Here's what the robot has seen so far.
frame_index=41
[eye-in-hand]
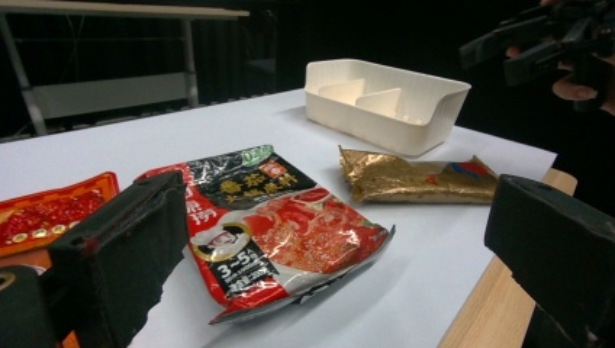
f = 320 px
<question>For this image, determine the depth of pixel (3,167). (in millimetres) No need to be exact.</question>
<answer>340 mm</answer>
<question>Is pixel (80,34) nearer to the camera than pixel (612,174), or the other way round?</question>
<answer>pixel (612,174)</answer>
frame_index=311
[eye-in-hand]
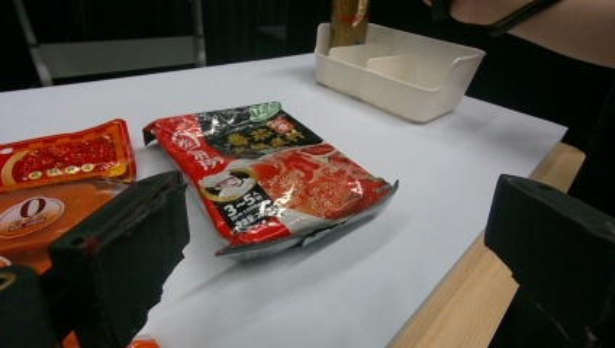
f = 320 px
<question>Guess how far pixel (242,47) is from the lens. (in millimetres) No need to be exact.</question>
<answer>2563 mm</answer>
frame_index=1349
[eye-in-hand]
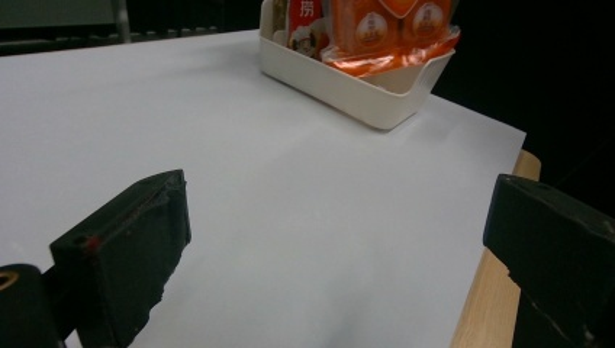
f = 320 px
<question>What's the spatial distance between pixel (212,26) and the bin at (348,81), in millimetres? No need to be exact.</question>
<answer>2567 mm</answer>
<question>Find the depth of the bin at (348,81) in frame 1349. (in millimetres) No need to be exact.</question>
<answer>363 mm</answer>
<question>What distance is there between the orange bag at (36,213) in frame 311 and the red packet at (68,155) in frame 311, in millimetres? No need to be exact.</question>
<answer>90 mm</answer>
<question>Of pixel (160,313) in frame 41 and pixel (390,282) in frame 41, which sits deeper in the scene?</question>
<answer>pixel (390,282) in frame 41</answer>
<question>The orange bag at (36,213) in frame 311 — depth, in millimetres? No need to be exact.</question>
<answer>197 mm</answer>
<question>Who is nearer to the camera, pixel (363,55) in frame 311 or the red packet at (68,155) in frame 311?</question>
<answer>the red packet at (68,155) in frame 311</answer>
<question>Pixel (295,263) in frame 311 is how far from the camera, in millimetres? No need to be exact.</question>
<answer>216 mm</answer>
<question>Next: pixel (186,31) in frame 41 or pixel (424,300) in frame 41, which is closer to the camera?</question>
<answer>pixel (424,300) in frame 41</answer>
